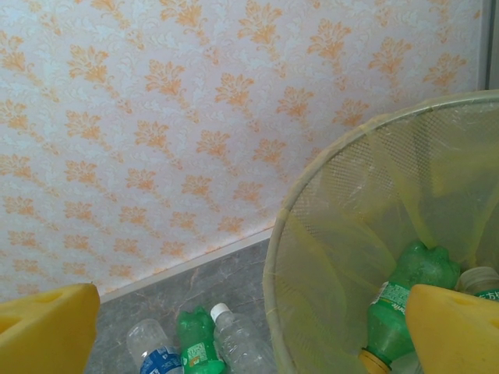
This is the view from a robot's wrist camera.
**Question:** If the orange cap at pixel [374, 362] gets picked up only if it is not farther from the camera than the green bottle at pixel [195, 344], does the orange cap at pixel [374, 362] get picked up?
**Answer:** yes

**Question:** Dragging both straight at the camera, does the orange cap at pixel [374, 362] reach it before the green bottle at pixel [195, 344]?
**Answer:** yes

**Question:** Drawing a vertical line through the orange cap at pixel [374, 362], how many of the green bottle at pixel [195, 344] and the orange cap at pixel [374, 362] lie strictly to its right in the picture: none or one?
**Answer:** none

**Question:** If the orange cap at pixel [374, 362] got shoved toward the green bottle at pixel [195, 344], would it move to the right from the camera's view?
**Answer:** no

